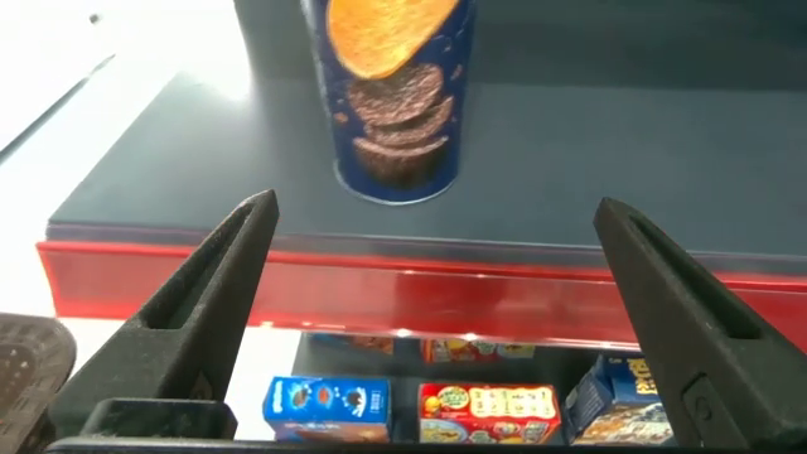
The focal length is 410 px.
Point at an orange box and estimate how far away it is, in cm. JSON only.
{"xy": [469, 414], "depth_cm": 44.5}
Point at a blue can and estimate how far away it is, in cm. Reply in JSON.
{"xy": [394, 111], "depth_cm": 16.7}
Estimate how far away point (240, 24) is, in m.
0.346
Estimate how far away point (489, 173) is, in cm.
21.8
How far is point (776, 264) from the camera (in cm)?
17.8
